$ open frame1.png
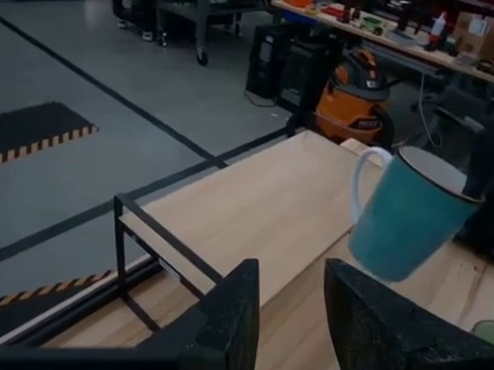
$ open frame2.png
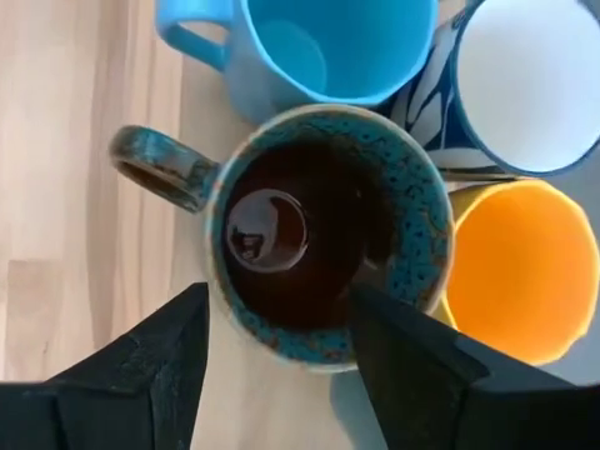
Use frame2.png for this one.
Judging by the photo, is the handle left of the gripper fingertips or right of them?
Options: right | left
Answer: left
